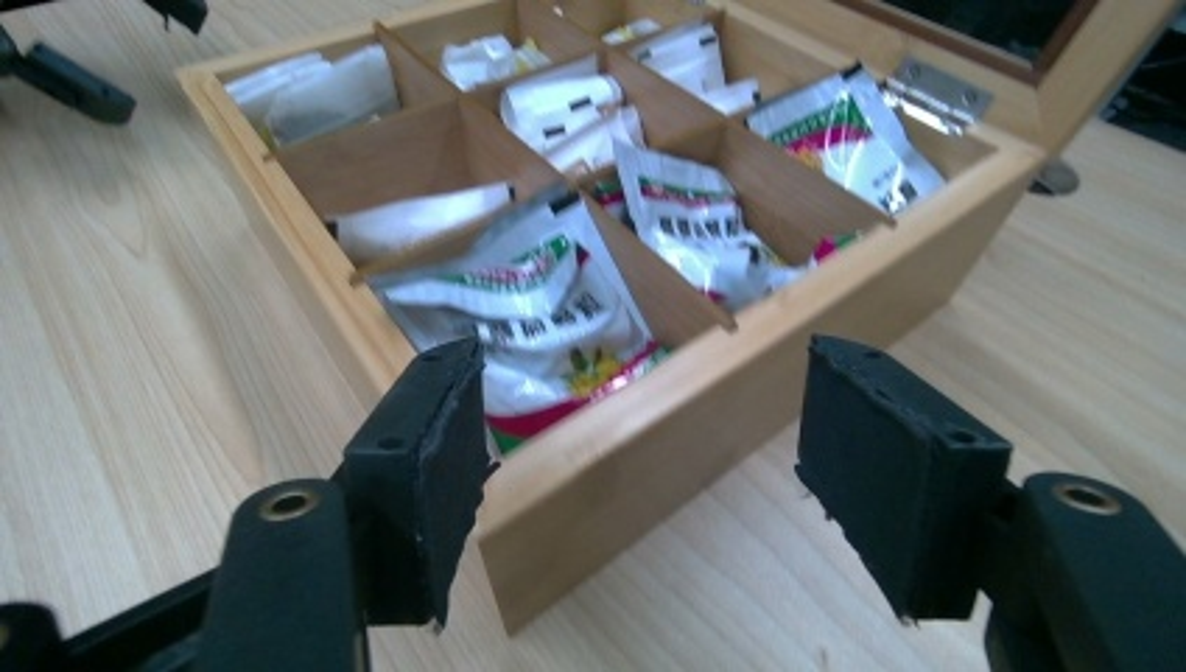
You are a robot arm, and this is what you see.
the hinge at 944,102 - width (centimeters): 2.0
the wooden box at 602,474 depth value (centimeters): 13.7
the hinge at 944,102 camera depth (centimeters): 23.0
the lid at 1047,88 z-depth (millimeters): 208
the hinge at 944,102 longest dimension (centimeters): 3.7
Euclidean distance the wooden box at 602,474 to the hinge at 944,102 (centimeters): 20.2
